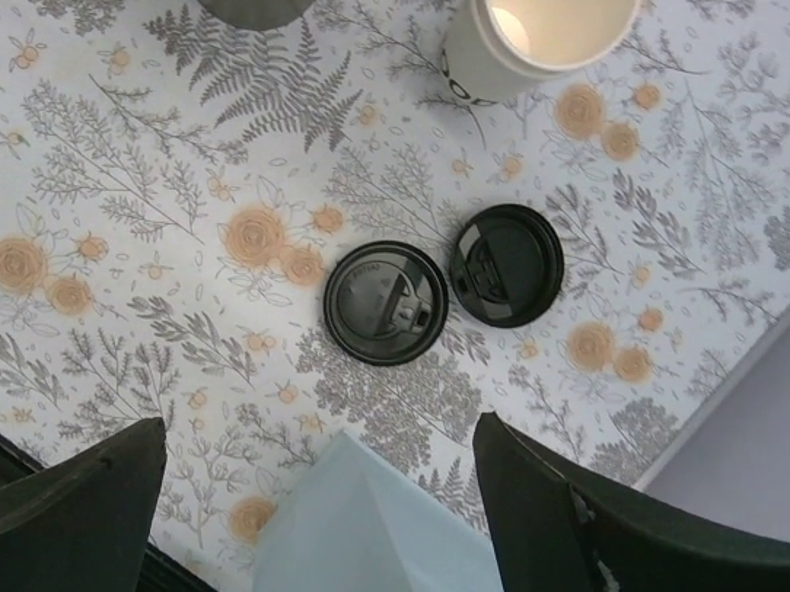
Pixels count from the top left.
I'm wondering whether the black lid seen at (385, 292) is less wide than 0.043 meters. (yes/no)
no

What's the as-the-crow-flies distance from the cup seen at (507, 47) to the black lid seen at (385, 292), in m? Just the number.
0.183

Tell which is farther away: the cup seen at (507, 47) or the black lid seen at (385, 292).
black lid

